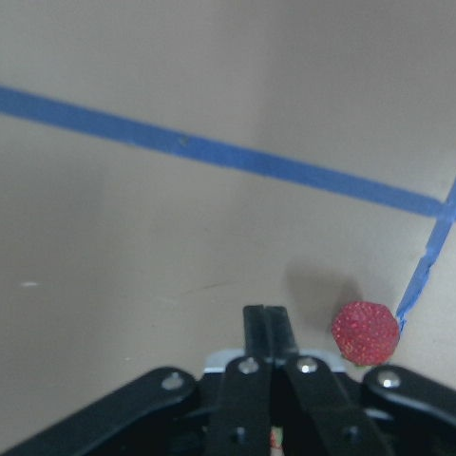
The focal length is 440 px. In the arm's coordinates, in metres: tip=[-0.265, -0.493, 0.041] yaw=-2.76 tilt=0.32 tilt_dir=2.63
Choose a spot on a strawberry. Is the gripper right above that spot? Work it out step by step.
Strawberry: pixel (364, 327)
Going straight down, the gripper lands at: (236, 257)
Offset right in the image ≈ 0.062 m
Offset up in the image ≈ -0.040 m
Image right, in the arm's axes = (cos(yaw), sin(yaw)) = (cos(-2.76), sin(-2.76)) = (-0.928, -0.372)
Image up, in the arm's axes = (-sin(yaw), cos(yaw)) = (0.372, -0.928)
Move = offset right × image right + offset up × image up = 0.062 × (-0.928, -0.372) + (-0.040) × (0.372, -0.928) = (-0.072, 0.014) m
Goal = tip + move = (-0.265, -0.493) + (-0.072, 0.014) = (-0.337, -0.479) m
Length of the move = √((-0.072)² + 0.014²) = 0.073 m
Lined up (within 0.02 m)? 0.073 ≥ 0.02, so no
